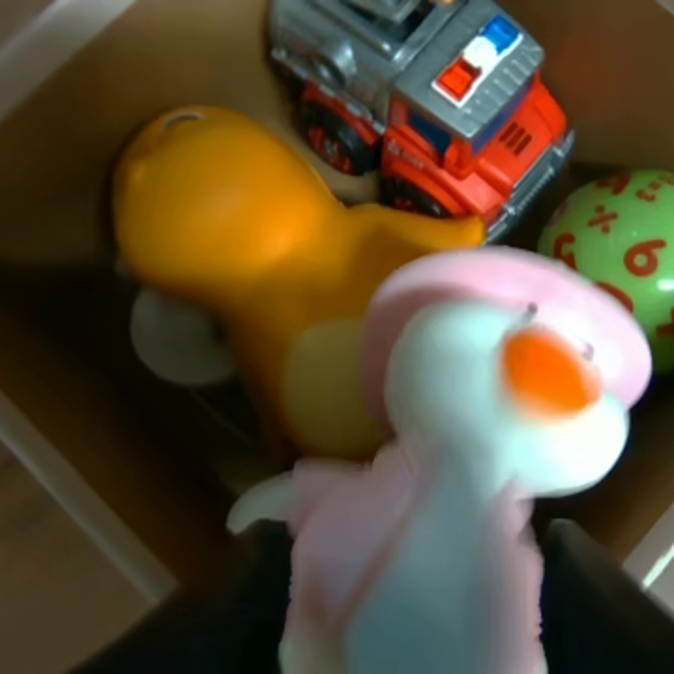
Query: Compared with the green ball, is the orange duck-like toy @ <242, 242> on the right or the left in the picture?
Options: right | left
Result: left
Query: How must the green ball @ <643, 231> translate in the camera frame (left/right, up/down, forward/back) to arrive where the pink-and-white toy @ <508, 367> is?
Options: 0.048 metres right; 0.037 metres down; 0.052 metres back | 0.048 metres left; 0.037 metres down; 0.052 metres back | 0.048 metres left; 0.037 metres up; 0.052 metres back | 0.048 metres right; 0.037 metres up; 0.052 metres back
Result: 0.048 metres left; 0.037 metres down; 0.052 metres back
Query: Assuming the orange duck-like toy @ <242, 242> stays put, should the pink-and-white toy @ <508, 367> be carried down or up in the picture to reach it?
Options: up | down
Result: up
